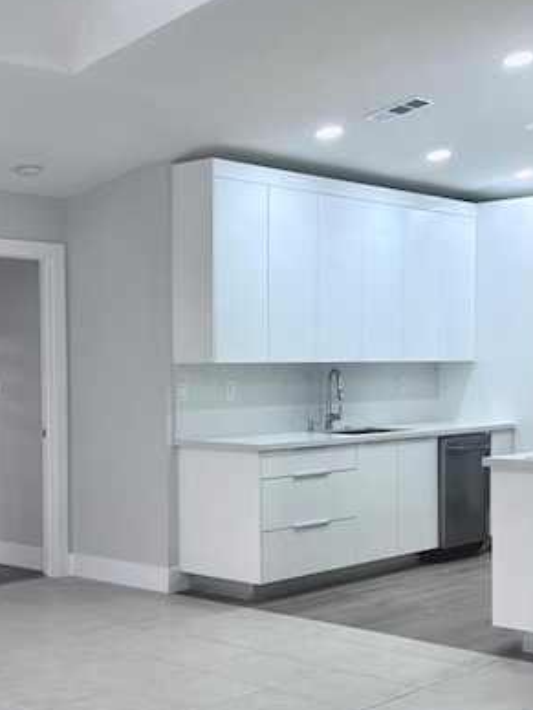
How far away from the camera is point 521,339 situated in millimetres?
8370

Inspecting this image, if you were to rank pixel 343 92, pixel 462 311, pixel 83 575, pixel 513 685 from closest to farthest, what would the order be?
1. pixel 513 685
2. pixel 343 92
3. pixel 83 575
4. pixel 462 311

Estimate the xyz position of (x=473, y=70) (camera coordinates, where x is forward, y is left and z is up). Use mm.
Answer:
(5733, -985, 1363)

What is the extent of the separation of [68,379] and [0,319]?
81cm

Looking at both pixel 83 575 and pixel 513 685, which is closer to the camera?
pixel 513 685

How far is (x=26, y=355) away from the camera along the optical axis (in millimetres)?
7376

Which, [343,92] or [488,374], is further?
[488,374]

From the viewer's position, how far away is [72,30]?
16.9 feet

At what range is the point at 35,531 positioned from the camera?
24.1ft

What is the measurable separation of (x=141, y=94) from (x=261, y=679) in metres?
2.77

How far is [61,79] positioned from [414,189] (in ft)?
11.8

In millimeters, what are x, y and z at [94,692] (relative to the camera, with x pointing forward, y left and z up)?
(4552, 689, -1355)

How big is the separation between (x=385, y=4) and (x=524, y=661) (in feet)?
9.34

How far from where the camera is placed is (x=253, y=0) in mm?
4607

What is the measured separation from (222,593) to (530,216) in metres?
3.59

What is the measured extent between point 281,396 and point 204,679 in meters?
3.02

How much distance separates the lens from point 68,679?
4.74 metres

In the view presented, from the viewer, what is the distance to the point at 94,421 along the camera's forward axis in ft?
23.0

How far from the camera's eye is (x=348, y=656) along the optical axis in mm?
5205

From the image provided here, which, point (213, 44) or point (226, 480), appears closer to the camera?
point (213, 44)

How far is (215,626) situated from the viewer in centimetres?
575

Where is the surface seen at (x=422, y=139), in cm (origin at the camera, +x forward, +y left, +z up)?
(691, -90, 125)

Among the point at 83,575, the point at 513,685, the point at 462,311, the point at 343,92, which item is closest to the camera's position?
the point at 513,685
